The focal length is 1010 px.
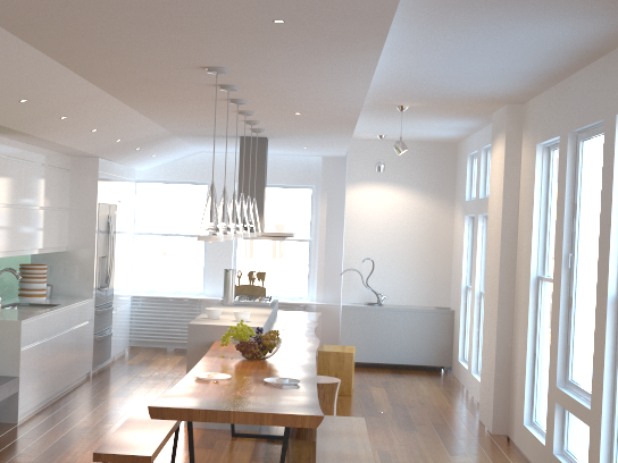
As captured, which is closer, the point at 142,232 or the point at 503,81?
the point at 503,81

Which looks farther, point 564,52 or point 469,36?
point 564,52

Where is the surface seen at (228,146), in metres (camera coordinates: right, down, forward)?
(-0.93, -0.98, 11.68)

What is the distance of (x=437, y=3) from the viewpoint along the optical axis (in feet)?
15.6

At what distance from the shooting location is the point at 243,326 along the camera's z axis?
6.97m

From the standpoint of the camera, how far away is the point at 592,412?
588cm

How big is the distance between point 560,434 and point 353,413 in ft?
8.32

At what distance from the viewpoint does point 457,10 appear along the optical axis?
4.88m

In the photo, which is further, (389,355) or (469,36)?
(389,355)

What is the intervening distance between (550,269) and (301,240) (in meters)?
5.63

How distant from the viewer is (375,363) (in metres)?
12.3

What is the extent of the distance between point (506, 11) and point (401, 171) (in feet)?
24.3

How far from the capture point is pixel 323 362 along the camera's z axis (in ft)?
32.3

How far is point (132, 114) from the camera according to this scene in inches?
324

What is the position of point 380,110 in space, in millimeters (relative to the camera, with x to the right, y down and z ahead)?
(631, -1082, 9094)

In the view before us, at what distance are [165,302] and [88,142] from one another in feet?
13.9

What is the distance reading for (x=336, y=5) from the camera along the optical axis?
4.00 metres

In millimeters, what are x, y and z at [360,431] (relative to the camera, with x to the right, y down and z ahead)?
(318, 1243, 6265)

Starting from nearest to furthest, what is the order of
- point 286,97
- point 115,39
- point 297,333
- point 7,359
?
point 115,39, point 286,97, point 7,359, point 297,333

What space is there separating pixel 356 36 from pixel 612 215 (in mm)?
1953

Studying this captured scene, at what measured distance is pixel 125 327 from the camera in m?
12.1

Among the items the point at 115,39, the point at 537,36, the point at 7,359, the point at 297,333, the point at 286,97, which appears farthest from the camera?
the point at 297,333

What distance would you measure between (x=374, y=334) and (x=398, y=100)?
420 centimetres
